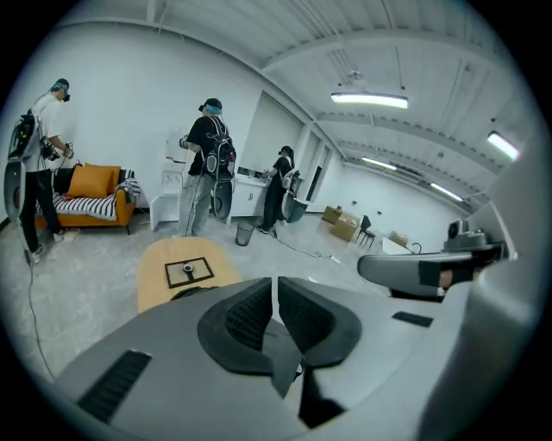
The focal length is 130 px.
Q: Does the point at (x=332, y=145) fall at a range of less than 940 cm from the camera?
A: Yes.
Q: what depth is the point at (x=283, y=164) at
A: Approx. 197.1 cm.
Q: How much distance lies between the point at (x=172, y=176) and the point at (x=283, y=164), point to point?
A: Approx. 158.1 cm.
